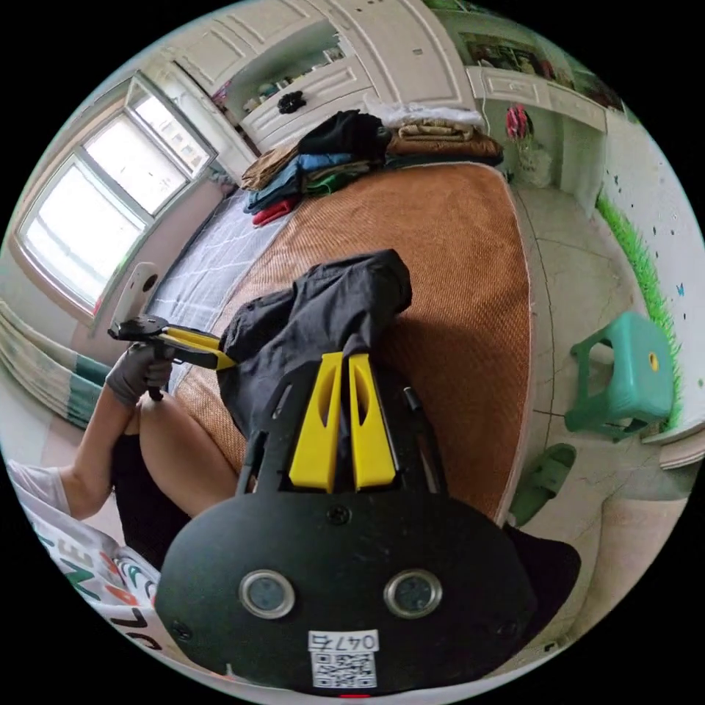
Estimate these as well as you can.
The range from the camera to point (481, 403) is 21.6 cm.
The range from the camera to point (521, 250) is 26.6 cm.
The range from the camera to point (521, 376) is 20.7 cm.
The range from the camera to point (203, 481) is 23.0 cm.
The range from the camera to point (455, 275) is 29.8 cm.
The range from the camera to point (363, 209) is 48.8 cm.
